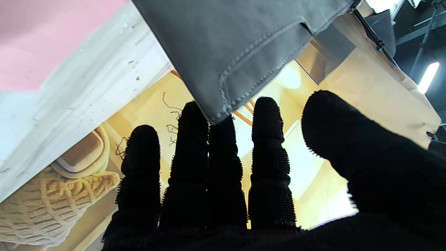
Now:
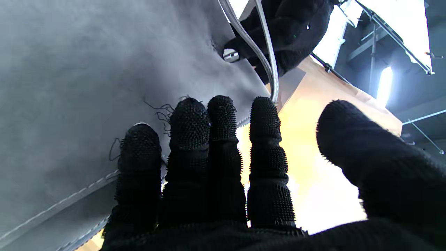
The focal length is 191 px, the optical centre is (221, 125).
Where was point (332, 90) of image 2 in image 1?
[379, 71]
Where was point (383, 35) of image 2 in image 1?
[441, 23]
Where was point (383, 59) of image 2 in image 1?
[432, 52]
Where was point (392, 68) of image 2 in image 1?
[441, 64]
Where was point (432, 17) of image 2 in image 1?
out of view
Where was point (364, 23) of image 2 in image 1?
[424, 6]
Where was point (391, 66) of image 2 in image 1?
[439, 61]
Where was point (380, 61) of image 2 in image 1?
[429, 54]
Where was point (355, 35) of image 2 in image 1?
[408, 18]
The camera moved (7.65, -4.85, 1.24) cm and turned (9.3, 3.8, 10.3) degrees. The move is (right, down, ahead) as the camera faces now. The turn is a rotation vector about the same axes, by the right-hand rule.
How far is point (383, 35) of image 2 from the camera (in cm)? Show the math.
In image 1: (441, 23)
Lens distortion: too large to triangulate
Depth ~ 419.5 cm
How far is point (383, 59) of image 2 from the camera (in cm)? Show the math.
In image 1: (432, 52)
Lens distortion: too large to triangulate
Depth ~ 407.3 cm
